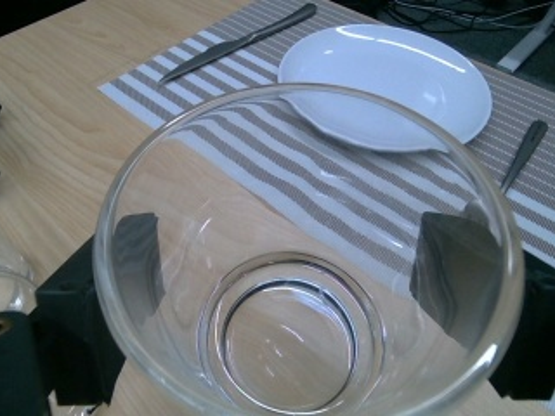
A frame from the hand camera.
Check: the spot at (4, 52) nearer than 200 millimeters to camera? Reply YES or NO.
NO.

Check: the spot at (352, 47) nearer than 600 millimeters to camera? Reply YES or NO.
YES.

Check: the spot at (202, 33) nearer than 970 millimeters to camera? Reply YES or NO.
YES.

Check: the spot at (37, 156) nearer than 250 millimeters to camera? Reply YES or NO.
NO.

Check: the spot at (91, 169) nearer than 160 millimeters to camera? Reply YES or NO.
NO.

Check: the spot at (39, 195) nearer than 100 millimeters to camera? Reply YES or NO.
NO.

